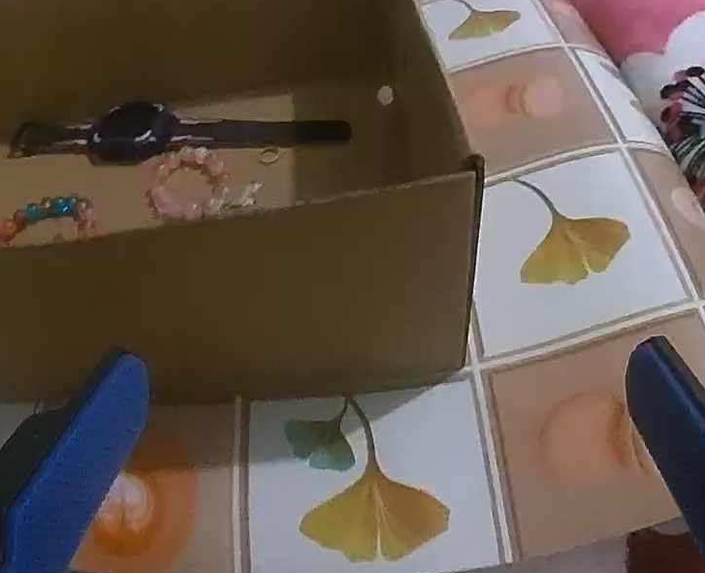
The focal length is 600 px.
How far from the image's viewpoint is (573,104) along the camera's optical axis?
29.7cm

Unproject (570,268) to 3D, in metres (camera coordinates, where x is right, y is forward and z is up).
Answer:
(0.093, 0.244, 0.006)

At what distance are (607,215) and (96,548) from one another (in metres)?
0.261

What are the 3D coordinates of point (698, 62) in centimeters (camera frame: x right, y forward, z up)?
(21.0, 29.7, 12.8)

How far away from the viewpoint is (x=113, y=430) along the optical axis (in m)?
0.097

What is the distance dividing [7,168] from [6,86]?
0.055 meters

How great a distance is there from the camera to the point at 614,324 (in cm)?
22.2

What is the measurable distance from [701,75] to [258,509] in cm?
32.5

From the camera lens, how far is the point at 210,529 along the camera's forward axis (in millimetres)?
210

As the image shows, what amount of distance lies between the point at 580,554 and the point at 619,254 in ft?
0.415

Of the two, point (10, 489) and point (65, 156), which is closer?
point (10, 489)

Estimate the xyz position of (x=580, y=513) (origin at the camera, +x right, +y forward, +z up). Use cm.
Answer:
(7.9, 19.1, -8.4)

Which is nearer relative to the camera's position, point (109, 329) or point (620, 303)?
point (109, 329)

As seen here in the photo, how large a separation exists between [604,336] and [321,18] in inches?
9.33

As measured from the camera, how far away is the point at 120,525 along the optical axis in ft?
0.698

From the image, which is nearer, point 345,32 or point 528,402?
point 528,402

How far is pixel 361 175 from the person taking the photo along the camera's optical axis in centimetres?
30.5

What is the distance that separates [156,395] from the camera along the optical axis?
235 mm

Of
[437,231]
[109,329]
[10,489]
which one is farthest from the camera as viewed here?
[109,329]

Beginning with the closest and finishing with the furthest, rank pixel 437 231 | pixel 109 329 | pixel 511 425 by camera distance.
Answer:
pixel 437 231 → pixel 109 329 → pixel 511 425

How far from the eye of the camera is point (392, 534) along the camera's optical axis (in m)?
0.203

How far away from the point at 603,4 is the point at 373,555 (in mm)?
392

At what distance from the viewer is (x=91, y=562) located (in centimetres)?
20.5
